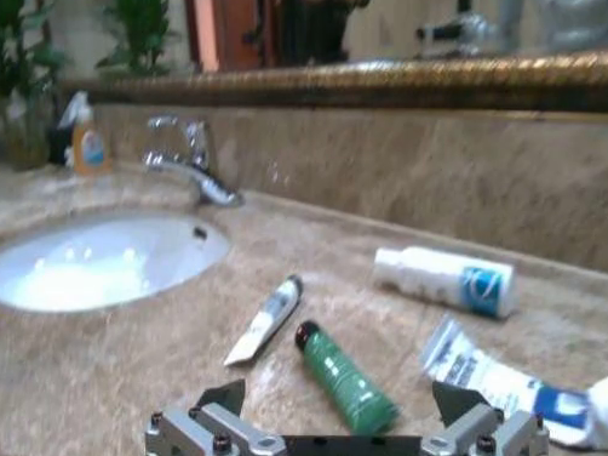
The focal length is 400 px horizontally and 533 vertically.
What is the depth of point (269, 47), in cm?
169.2
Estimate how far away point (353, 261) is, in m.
0.512
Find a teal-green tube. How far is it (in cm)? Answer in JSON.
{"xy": [368, 412], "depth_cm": 26.6}
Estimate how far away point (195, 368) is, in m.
0.339
